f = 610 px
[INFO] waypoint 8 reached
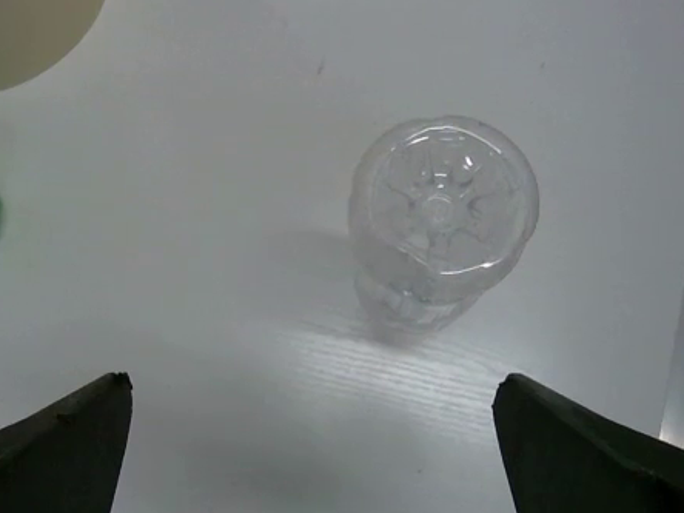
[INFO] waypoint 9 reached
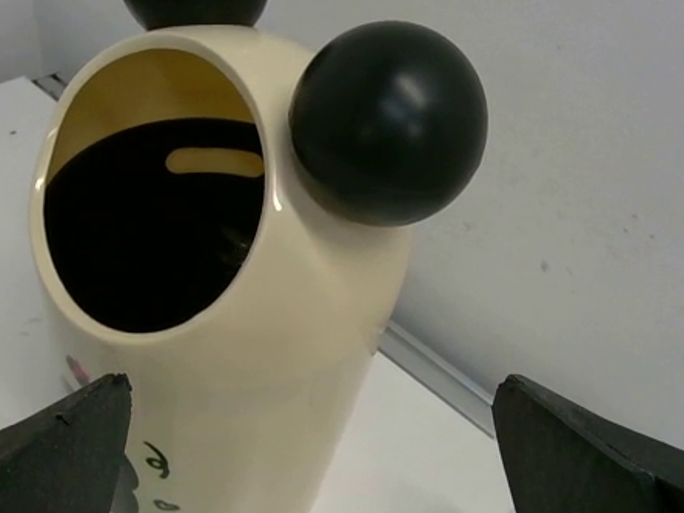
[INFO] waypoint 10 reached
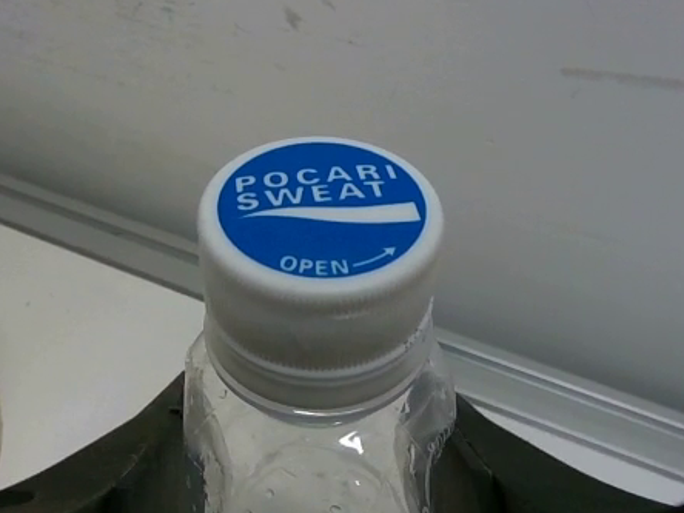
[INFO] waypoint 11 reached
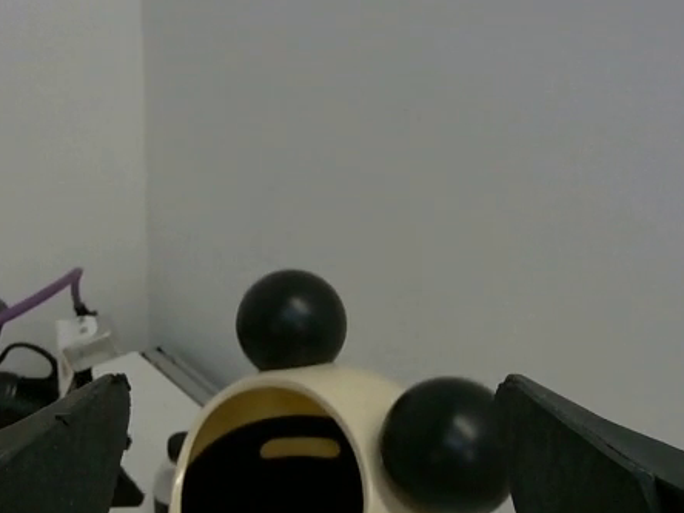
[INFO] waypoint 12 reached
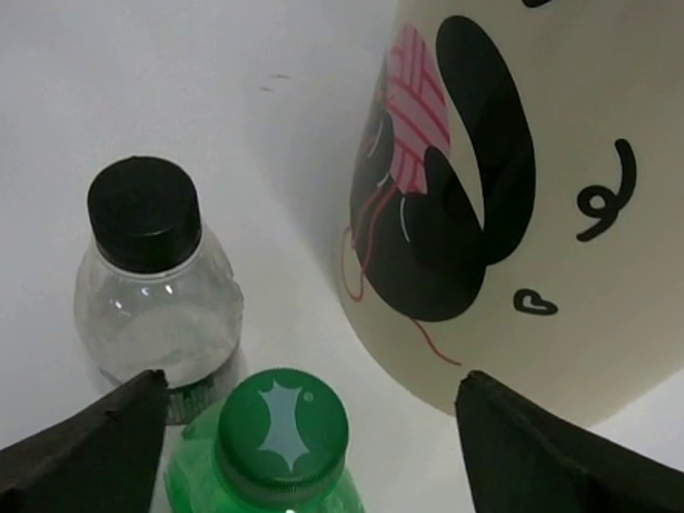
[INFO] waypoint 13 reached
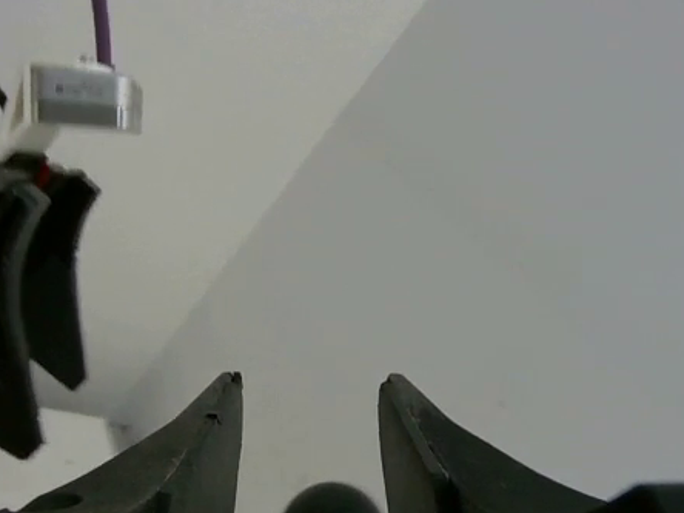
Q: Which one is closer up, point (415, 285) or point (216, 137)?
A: point (415, 285)
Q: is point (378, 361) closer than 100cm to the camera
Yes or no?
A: Yes.
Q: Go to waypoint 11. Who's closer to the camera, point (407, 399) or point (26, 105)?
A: point (407, 399)
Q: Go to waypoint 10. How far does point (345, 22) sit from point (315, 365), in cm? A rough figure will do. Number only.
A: 25
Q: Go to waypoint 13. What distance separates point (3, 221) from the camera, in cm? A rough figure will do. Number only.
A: 23
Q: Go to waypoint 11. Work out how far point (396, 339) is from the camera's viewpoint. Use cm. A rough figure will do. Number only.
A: 68
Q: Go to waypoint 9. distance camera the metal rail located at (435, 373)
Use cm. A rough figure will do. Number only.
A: 63
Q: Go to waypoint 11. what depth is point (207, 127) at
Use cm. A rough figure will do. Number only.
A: 83
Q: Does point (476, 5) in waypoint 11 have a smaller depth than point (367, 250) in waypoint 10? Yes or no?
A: No.
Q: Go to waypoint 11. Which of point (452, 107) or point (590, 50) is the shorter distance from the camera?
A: point (590, 50)
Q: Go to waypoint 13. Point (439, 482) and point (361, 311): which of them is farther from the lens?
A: point (361, 311)
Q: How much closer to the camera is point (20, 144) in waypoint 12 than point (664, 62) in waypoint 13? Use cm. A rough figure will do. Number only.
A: 27
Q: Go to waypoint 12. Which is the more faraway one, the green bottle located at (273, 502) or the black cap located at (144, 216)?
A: black cap
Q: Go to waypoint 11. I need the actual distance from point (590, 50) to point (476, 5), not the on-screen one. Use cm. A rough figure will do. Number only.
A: 11
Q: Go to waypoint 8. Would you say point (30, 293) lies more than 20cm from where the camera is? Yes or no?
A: Yes.
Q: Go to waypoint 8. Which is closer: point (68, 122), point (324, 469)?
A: point (324, 469)
